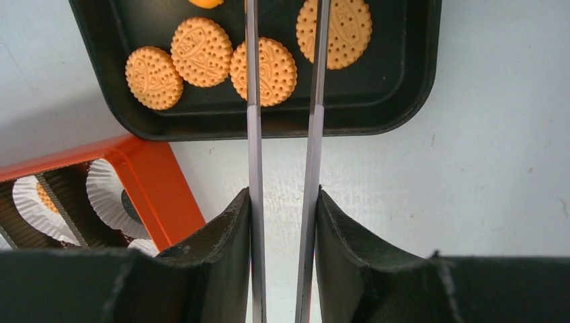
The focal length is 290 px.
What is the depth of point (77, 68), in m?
0.252
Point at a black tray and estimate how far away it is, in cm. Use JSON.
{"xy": [376, 91], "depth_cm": 20.1}
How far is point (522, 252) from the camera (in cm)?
22.8
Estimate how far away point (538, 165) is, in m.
0.198
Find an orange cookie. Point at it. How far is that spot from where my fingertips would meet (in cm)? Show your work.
Where the fingertips would meet: at (284, 194), depth ≈ 14.9 cm
Orange cookie: at (153, 77), depth ≈ 22.5 cm
Forward = object depth − fingertip depth = 22.5 − 14.9 = 7.6 cm
Right of the fingertips ≈ -10.3 cm
Down from the fingertips ≈ -8.2 cm
Straight-line distance = √(forward² + right² + down²) = √(7.6² + (-10.3)² + (-8.2)²) = 15.2 cm
